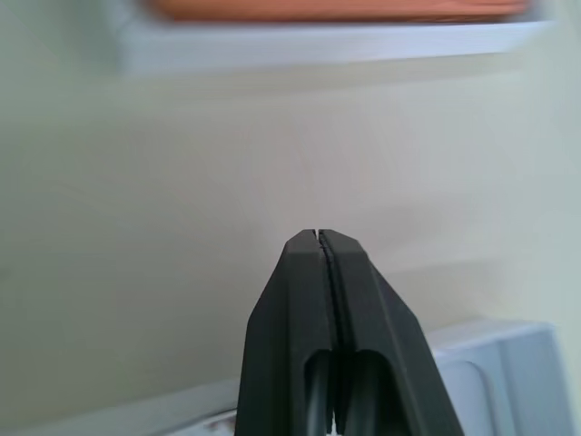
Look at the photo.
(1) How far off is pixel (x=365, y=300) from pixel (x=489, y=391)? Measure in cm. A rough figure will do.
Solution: 11
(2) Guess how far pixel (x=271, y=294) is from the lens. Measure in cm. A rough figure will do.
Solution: 7
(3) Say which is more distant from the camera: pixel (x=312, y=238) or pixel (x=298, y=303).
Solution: pixel (x=312, y=238)
